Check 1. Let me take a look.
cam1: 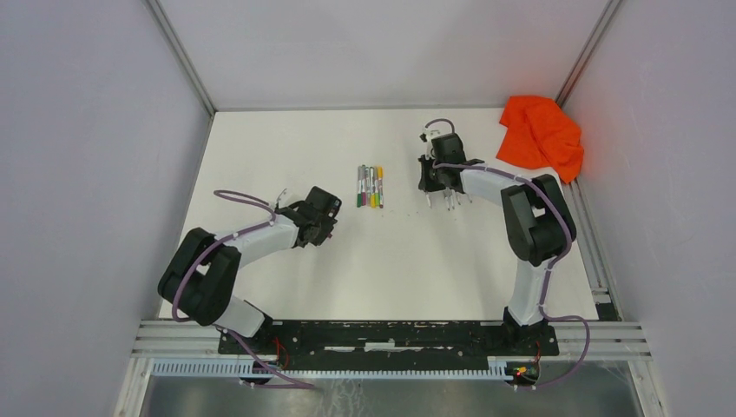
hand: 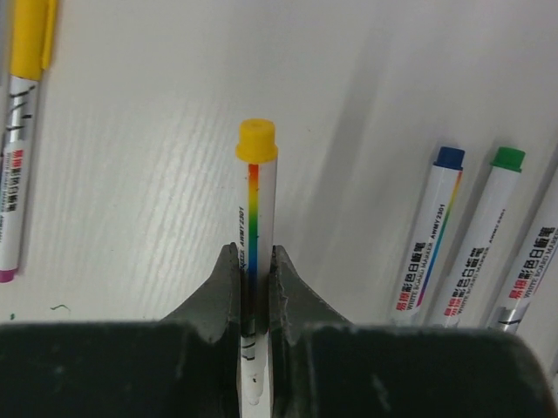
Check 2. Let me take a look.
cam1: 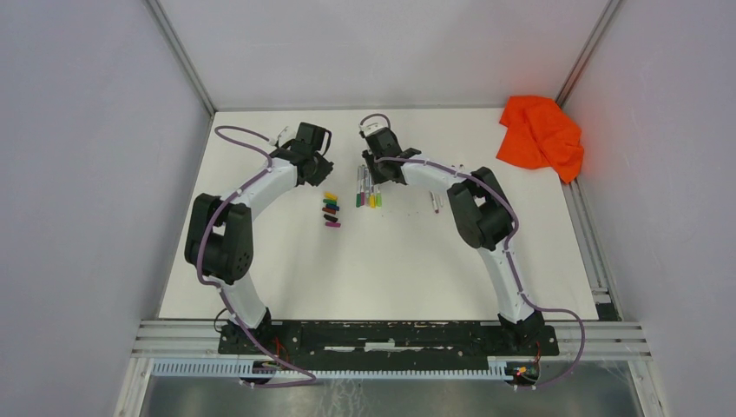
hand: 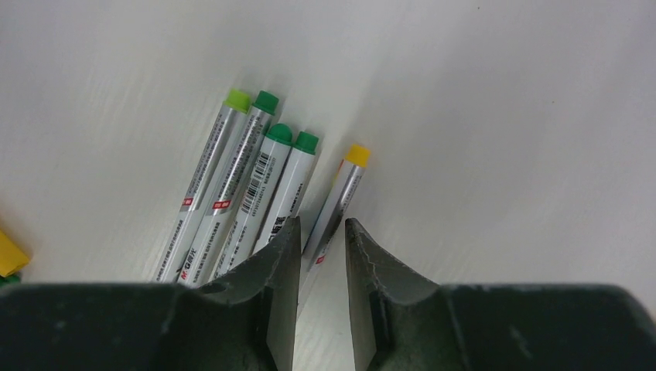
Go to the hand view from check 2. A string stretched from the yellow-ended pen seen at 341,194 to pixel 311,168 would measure 2cm.
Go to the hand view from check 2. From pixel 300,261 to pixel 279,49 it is 9cm.
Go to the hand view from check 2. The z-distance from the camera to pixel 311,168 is 15cm.
